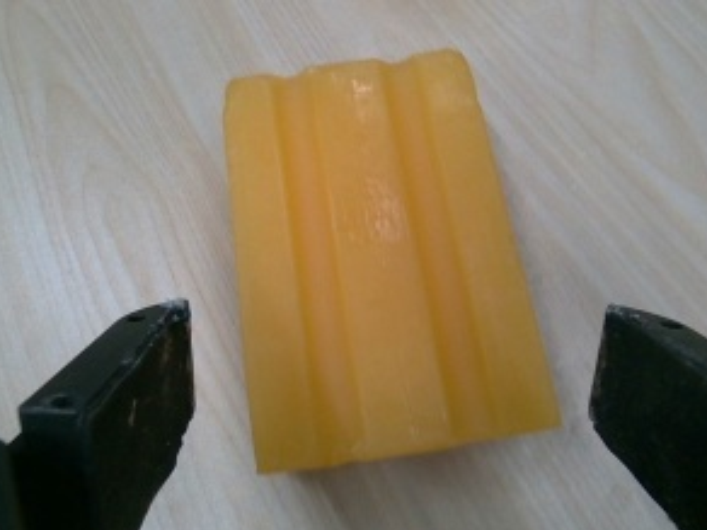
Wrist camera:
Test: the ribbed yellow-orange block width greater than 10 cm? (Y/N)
N
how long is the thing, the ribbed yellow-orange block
approximately 10.6 cm
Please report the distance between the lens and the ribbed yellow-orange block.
approximately 12.6 cm
